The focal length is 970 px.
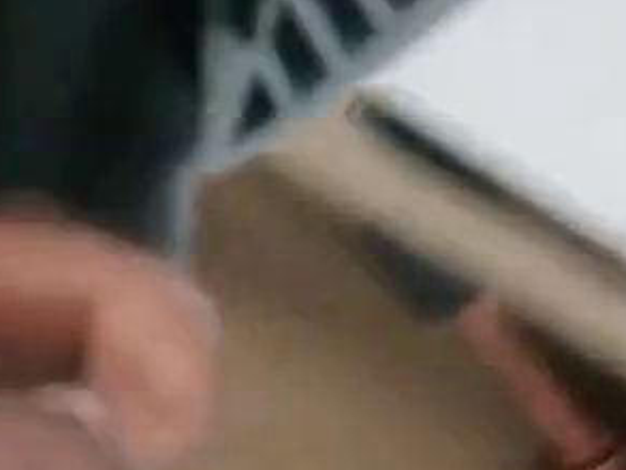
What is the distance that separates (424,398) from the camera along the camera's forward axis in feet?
0.85

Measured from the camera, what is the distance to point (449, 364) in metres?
0.26

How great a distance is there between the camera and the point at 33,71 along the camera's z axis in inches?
3.05

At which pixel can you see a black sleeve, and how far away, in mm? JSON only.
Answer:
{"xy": [35, 1], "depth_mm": 82}

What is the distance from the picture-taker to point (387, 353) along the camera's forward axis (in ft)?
0.85

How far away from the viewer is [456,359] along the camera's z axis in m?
0.26

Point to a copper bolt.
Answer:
(3, 398)
